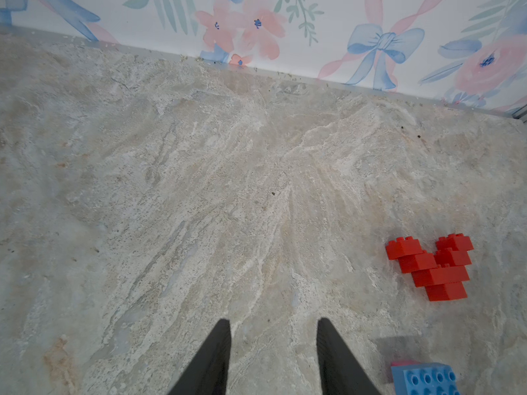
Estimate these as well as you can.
vertical TCP jog to the blue lego brick in wrist frame:
down by 172 millimeters
fingertips to the blue lego brick along approach axis:
65 millimeters
the blue lego brick lateral side vs the fingertips:
right
